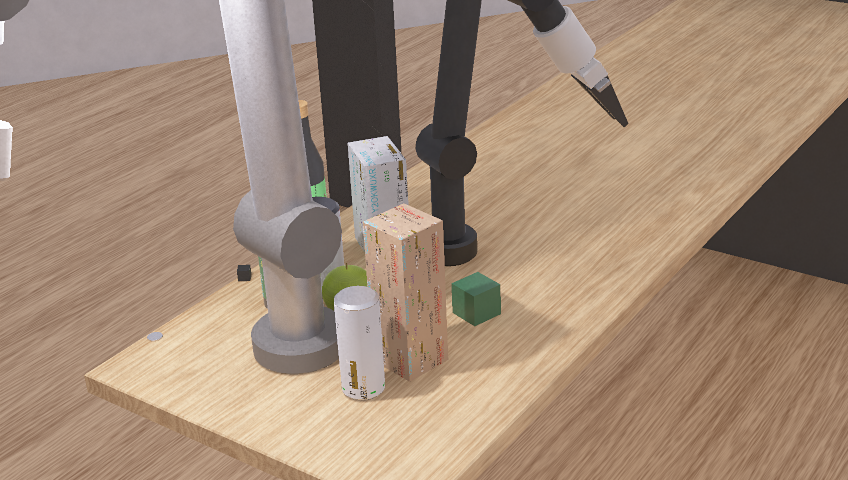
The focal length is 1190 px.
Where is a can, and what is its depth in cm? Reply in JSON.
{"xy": [359, 342], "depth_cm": 138.4}
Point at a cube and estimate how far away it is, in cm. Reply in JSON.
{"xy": [476, 298], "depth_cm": 154.7}
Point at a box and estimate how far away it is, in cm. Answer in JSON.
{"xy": [375, 180], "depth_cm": 166.5}
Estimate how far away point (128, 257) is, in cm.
329.7
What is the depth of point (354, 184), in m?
1.73
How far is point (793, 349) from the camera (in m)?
2.76
